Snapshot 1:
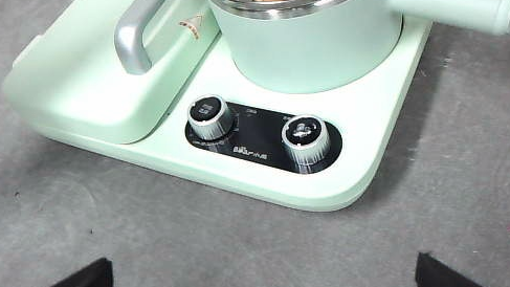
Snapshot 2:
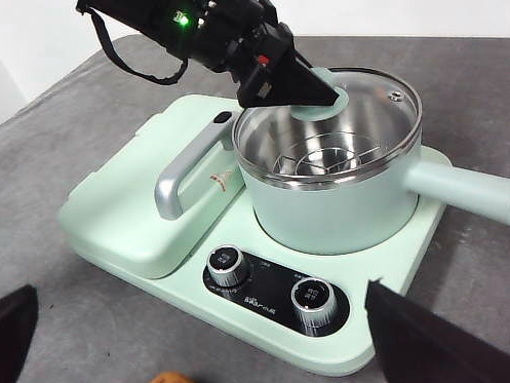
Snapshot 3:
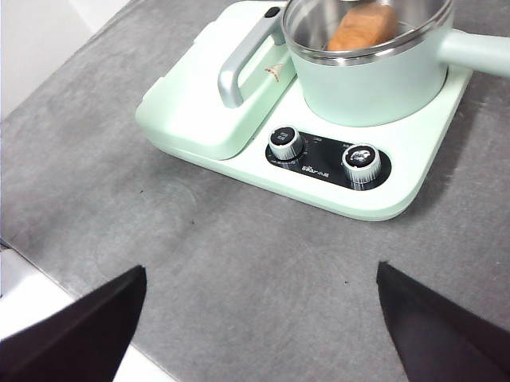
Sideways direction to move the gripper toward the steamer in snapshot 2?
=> Right.
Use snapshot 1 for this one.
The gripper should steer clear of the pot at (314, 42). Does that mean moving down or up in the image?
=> Down.
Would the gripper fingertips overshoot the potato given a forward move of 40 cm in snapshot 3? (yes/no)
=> Yes.
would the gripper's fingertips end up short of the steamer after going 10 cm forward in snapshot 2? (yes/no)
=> Yes.
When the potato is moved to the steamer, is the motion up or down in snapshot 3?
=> Down.
